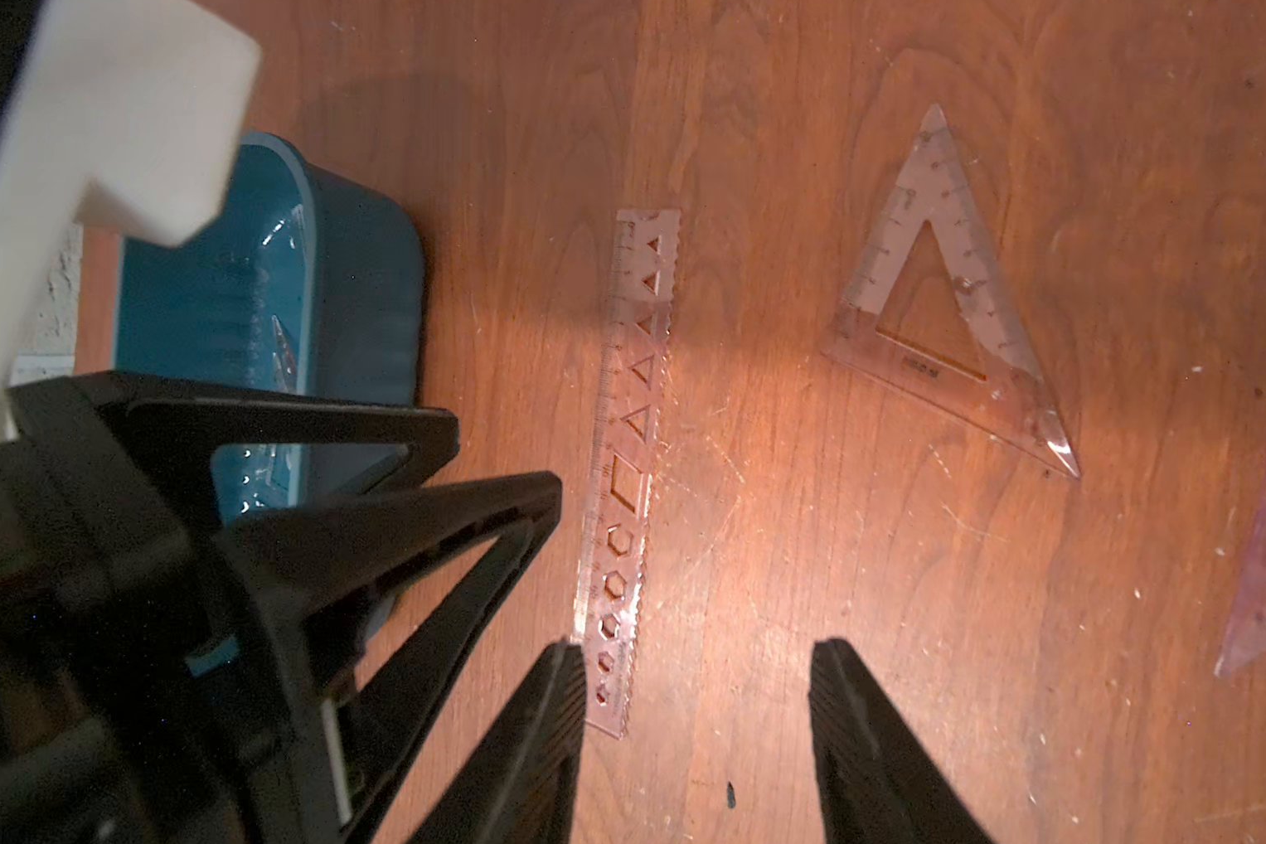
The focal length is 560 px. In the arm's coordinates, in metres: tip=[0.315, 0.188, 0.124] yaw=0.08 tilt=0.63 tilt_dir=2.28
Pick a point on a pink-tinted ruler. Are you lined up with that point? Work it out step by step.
Pink-tinted ruler: pixel (647, 228)
Spot straight below the gripper: (835, 526)
Gap right in the picture ≈ -0.077 m
Gap up in the picture ≈ 0.106 m
Picture right, in the arm's axes = (cos(yaw), sin(yaw)) = (cos(0.08), sin(0.08)) = (0.997, 0.080)
Picture up, in the arm's axes = (-sin(yaw), cos(yaw)) = (-0.080, 0.997)
Move = gap right · picture right + gap up · picture up = -0.077 · (0.997, 0.080) + 0.106 · (-0.080, 0.997) = (-0.085, 0.100) m
Goal = tip + move = (0.315, 0.188) + (-0.085, 0.100) = (0.230, 0.288) m
Distance to move = √((-0.085)² + 0.100²) = 0.131 m
Lined up (within 0.02 m)? 0.131 ≥ 0.02, so no
